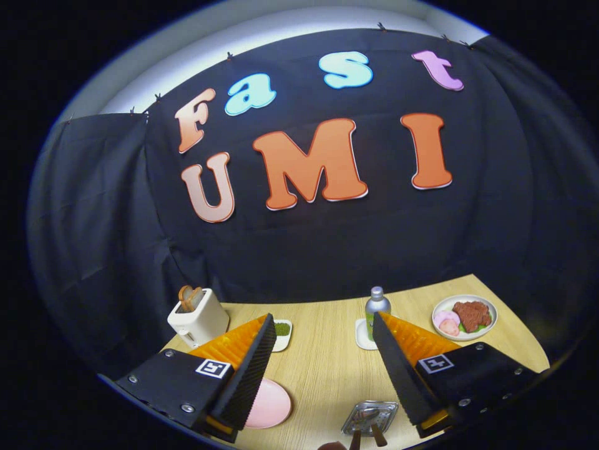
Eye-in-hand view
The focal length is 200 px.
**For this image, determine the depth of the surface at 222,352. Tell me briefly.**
The surface at 222,352 sits about 88 mm away.

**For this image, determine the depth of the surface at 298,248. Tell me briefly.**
The surface at 298,248 sits about 788 mm away.

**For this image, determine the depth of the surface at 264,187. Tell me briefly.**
The surface at 264,187 sits about 744 mm away.

